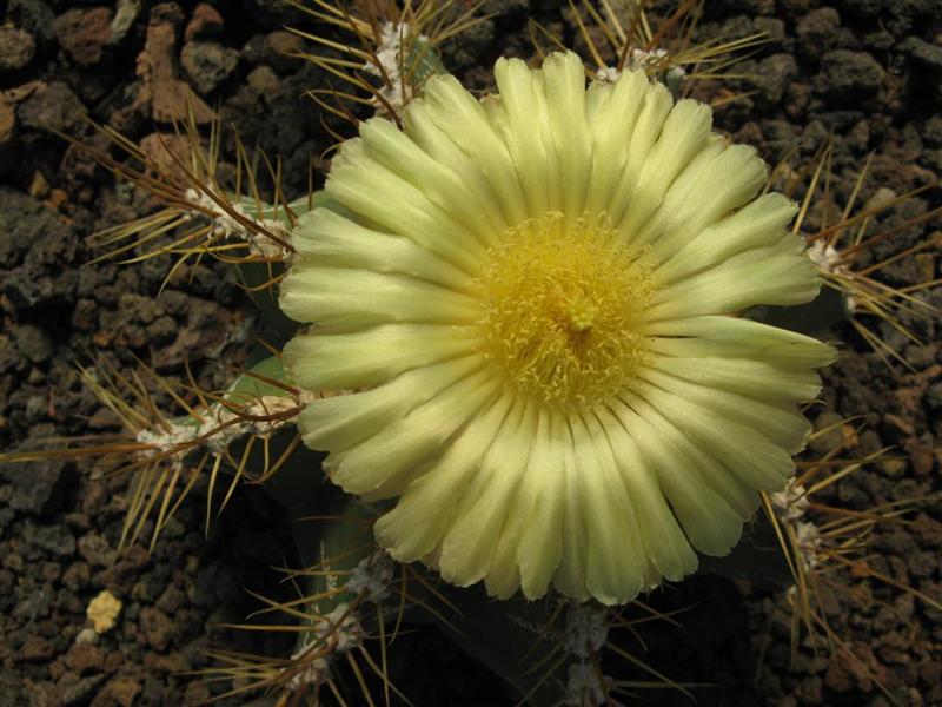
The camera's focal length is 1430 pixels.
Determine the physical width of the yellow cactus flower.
approx. 0.076 m
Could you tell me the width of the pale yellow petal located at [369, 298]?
approx. 0.007 m
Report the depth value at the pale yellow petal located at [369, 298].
approx. 0.194 m
